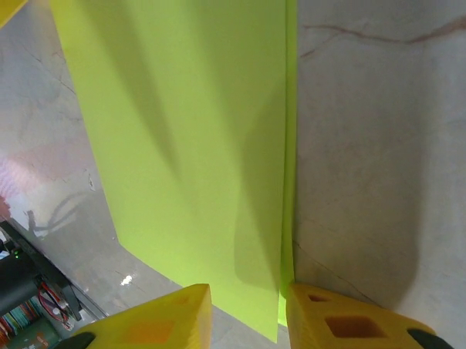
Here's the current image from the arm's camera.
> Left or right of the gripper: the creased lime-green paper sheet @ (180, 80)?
left
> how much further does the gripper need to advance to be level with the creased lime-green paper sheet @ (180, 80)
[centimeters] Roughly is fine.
Still 2 cm.
